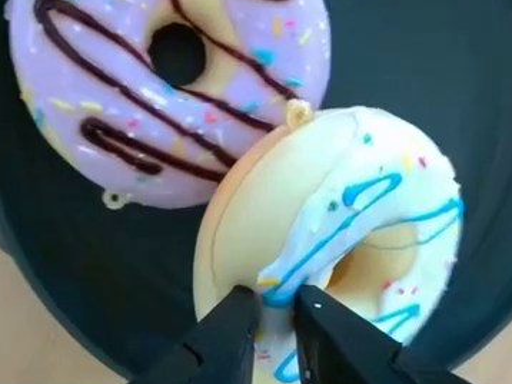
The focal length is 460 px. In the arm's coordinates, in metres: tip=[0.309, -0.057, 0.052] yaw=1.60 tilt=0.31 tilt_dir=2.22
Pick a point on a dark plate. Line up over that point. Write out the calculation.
Dark plate: pixel (469, 43)
Where the gripper would land: (264, 308)
Error right in the picture ≈ 0.098 m
Error up in the picture ≈ 0.075 m
Picture right, in the arm's axes = (cos(yaw), sin(yaw)) = (cos(1.60), sin(1.60)) = (-0.029, 1.000)
Picture up, in the arm's axes = (-sin(yaw), cos(yaw)) = (-1.000, -0.029)
Move = error right · picture right + error up · picture up = 0.098 · (-0.029, 1.000) + 0.075 · (-1.000, -0.029) = (-0.078, 0.096) m
Target = tip + move = (0.309, -0.057) + (-0.078, 0.096) = (0.231, 0.039) m
Length of the move = √((-0.078)² + 0.096²) = 0.124 m
Lined up before the move (within 0.02 m)? 0.124 ≥ 0.02, so no
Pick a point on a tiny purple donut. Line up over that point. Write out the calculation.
Tiny purple donut: pixel (152, 136)
Where the gripper would land: (264, 308)
Error right in the picture ≈ -0.023 m
Error up in the picture ≈ 0.040 m
Picture right, in the arm's axes = (cos(yaw), sin(yaw)) = (cos(1.60), sin(1.60)) = (-0.029, 1.000)
Picture up, in the arm's axes = (-sin(yaw), cos(yaw)) = (-1.000, -0.029)
Move = error right · picture right + error up · picture up = -0.023 · (-0.029, 1.000) + 0.040 · (-1.000, -0.029) = (-0.039, -0.024) m
Target = tip + move = (0.309, -0.057) + (-0.039, -0.024) = (0.270, -0.081) m
Length of the move = √((-0.039)² + (-0.024)²) = 0.046 m
Lined up before the move (within 0.02 m)? 0.046 ≥ 0.02, so no
